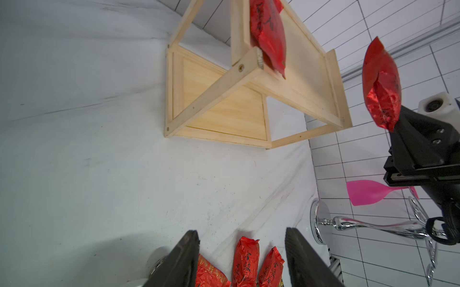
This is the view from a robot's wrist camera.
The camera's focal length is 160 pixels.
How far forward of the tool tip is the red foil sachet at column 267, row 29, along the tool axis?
approx. 12.4 cm
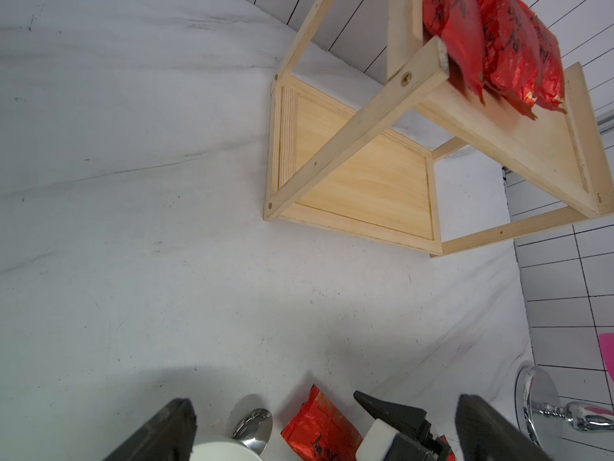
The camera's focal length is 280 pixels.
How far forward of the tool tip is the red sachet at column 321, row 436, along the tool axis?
approx. 10.9 cm
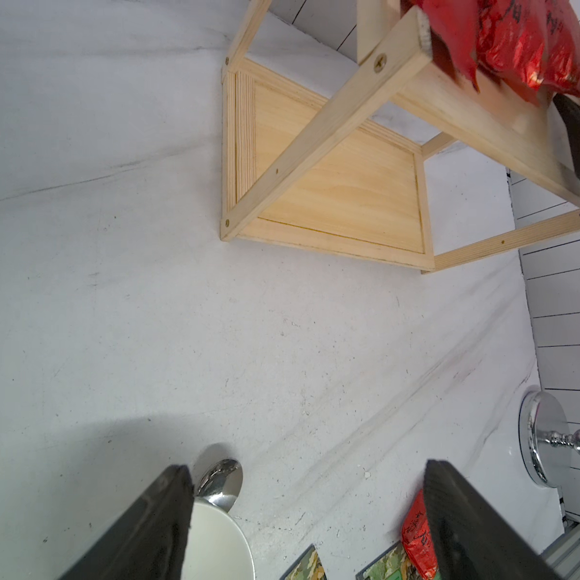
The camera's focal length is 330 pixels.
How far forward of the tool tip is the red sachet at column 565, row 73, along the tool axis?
approx. 18.7 cm
